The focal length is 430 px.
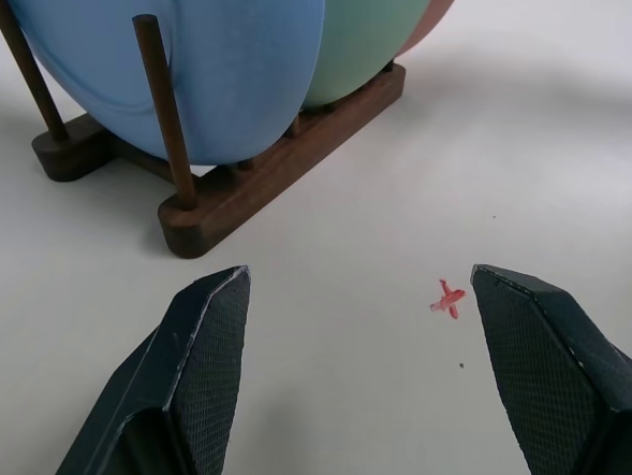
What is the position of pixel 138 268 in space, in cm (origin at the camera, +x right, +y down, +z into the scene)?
(-8.1, 1.4, 19.6)

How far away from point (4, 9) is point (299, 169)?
152 mm

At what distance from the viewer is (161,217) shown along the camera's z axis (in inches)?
7.66

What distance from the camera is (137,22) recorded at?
0.137 metres

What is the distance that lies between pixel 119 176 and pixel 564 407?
24.1 cm

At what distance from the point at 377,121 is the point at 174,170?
0.526ft

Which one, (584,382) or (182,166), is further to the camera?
(182,166)

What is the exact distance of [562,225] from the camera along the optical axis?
0.222 meters

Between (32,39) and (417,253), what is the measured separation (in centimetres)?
20.7

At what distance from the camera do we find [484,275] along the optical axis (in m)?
0.098

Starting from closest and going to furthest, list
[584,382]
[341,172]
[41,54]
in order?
[584,382] < [41,54] < [341,172]

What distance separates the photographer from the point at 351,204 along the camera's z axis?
233 mm

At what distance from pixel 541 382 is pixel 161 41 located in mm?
148

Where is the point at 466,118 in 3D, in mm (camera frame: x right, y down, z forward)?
(108, -85, 301)

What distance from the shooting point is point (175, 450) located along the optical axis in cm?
6.2

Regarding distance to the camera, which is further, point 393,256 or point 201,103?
point 393,256

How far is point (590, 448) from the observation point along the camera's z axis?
2.37 inches

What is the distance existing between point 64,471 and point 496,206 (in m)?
0.227

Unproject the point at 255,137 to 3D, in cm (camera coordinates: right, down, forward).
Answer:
(-2.4, -4.1, 17.4)

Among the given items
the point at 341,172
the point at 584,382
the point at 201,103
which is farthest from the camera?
the point at 341,172

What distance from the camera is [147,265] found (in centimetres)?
19.7

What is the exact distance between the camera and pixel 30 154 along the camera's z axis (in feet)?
0.835

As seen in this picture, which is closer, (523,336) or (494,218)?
(523,336)
